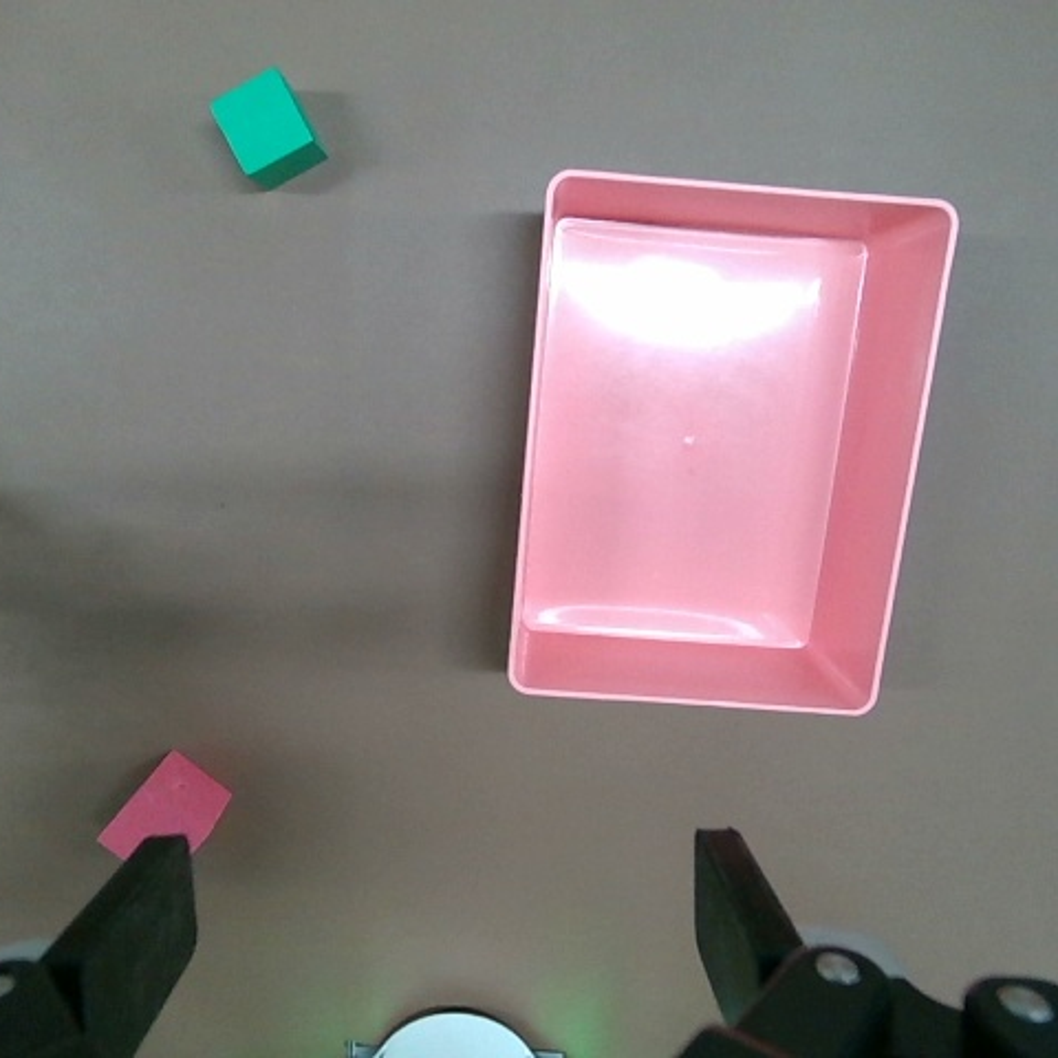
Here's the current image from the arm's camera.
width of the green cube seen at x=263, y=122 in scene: 5.1 centimeters.
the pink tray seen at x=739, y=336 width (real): 25.6 centimeters.
